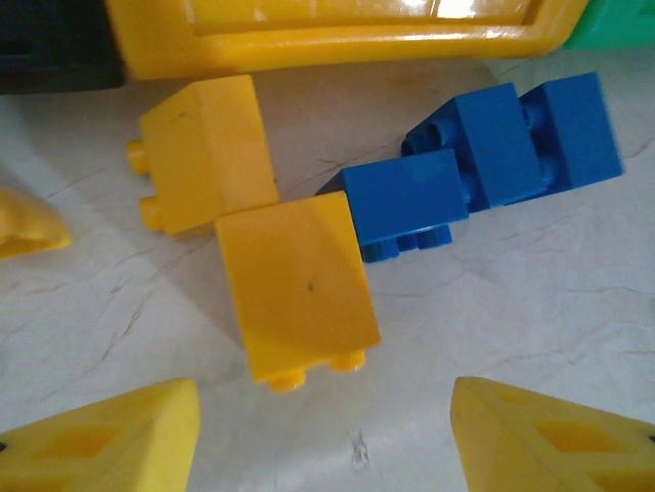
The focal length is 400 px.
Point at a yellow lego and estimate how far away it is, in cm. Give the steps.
Location: (294, 267)
Opposite edges: (279, 204), (317, 363)
Apparent size = √((317 - 279)² + (363 - 204)²) = 163 px
Actual size ≈ 3.8 cm
Distance = focal length · actual size / apparent size = 400 · 3.8 / 163 = 9.3 cm
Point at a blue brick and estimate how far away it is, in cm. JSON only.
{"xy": [405, 200], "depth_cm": 10.0}
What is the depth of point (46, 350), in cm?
10.8
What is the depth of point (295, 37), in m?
0.09
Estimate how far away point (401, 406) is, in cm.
12.9
